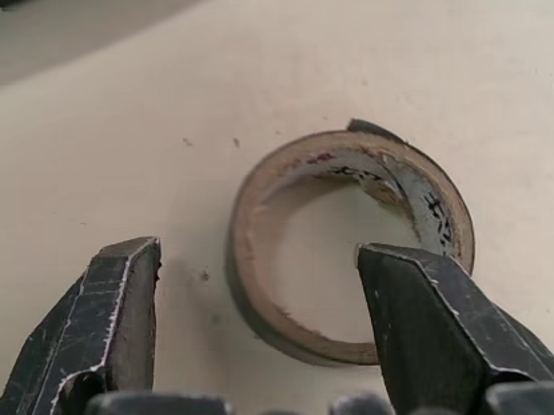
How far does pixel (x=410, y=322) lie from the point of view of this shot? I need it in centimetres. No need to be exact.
9 centimetres

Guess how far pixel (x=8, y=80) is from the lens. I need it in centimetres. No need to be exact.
12 centimetres

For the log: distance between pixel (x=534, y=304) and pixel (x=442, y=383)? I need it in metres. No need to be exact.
0.07 metres

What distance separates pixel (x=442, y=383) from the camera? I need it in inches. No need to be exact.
3 inches

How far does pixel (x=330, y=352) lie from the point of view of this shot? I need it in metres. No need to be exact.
0.10 metres

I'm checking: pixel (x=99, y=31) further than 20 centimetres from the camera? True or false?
False

